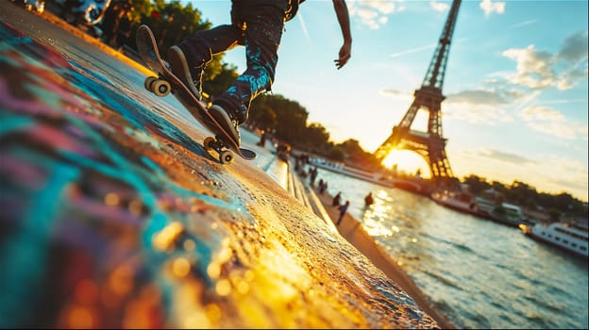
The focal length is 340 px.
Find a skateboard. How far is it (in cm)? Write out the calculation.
Location: (185, 98)
Endpoints: (137, 29), (247, 159)
Size in the image = sqrt((247 - 137)^2 + (159 - 29)^2) = 170 px
Physical size ≈ 74.8 cm
Distance = focal length * physical size / size in the image = 340 * 74.8 / 170 = 149.6 cm
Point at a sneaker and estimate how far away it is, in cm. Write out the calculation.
Location: (186, 71)
Endpoints: (170, 47), (201, 98)
Size in the image = sqrt((201 - 170)^2 + (98 - 47)^2) = 60 px
Physical size ≈ 26.7 cm
Distance = focal length * physical size / size in the image = 340 * 26.7 / 60 = 151.3 cm
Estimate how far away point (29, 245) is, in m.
0.471
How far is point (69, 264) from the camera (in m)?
0.478
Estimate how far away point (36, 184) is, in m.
0.511
